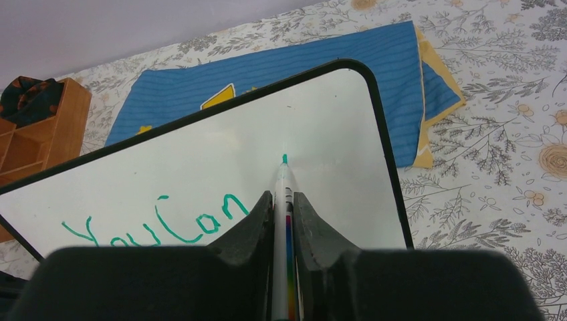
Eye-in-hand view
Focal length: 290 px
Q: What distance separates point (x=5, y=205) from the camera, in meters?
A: 0.217 meters
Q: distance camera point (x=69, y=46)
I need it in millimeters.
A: 548 millimeters
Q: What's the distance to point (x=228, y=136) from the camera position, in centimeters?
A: 19.3 centimeters
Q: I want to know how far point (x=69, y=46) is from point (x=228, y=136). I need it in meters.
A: 0.558 meters
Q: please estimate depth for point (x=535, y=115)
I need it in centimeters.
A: 32.7 centimeters
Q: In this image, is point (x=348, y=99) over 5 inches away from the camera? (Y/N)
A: Y
